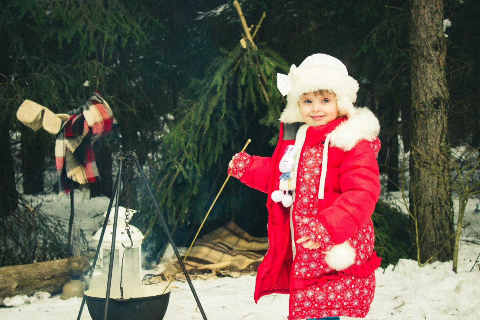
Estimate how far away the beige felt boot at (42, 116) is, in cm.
301.0
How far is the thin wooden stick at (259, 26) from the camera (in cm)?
382.2
